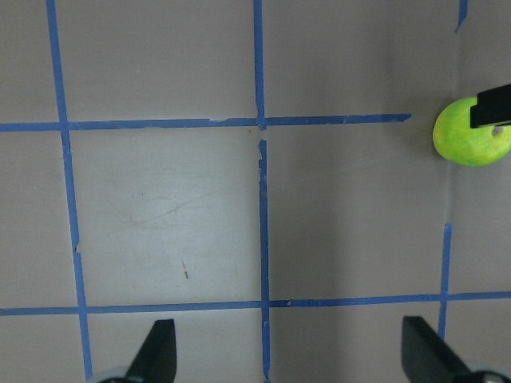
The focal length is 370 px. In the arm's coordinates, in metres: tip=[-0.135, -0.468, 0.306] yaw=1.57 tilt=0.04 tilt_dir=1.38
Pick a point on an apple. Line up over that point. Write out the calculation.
Apple: at (480, 147)
Spot straight below the gripper: (260, 208)
Error right in the image ≈ 0.236 m
Error up in the image ≈ 0.073 m
Image right, in the arm's axes = (cos(yaw), sin(yaw)) = (cos(1.57), sin(1.57)) = (0.001, 1.000)
Image up, in the arm's axes = (-sin(yaw), cos(yaw)) = (-1.000, 0.001)
Move = error right · image right + error up · image up = 0.236 · (0.001, 1.000) + 0.073 · (-1.000, 0.001) = (-0.073, 0.236) m
Goal = tip + move = (-0.135, -0.468) + (-0.073, 0.236) = (-0.208, -0.232) m
Length of the move = √((-0.073)² + 0.236²) = 0.247 m
Lined up already (within 0.02 m)? 0.247 ≥ 0.02, so no
